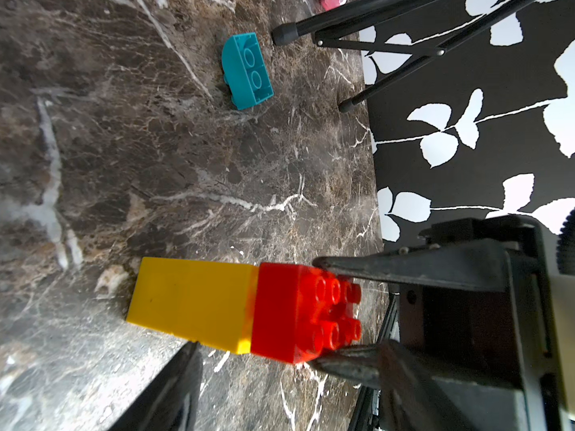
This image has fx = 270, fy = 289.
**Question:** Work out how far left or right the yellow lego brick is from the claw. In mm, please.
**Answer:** The lateral move that lines the hand up with the yellow lego brick is 42 mm left.

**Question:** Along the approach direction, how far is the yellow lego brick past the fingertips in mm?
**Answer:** Looking down the gripper's axis, the fingertips are behind the yellow lego brick by 27 mm.

